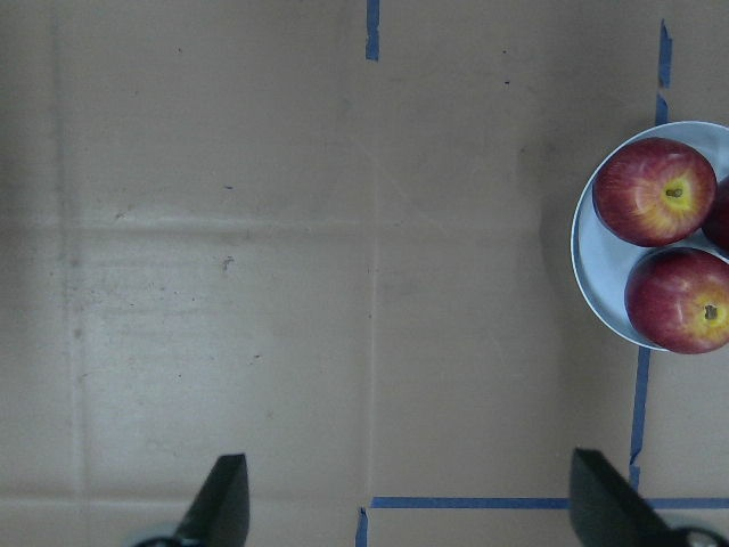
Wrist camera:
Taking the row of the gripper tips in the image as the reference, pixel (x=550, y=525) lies below it.
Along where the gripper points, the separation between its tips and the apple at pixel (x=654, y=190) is 0.21 m.
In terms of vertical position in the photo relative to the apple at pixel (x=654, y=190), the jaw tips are further down.
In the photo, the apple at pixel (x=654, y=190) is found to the right of the gripper.
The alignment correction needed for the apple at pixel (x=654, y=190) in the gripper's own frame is 0.18 m to the right and 0.09 m up.
